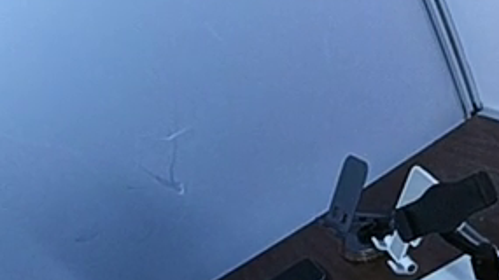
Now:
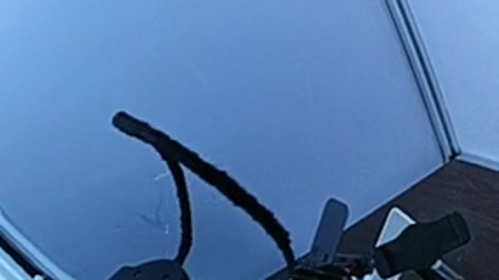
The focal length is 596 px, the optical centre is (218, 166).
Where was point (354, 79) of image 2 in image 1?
[372, 32]
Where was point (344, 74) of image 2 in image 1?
[361, 27]
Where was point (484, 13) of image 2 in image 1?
out of view
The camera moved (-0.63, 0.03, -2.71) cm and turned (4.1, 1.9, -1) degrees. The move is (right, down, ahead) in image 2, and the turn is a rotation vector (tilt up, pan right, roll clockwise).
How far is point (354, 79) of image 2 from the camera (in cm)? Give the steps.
Match in image 1: (372, 32)
Lens distortion: too large to triangulate
Depth by eye ≈ 96.2 cm
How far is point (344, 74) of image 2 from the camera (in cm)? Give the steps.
Match in image 1: (361, 27)
Lens distortion: too large to triangulate
Depth by eye ≈ 95.4 cm
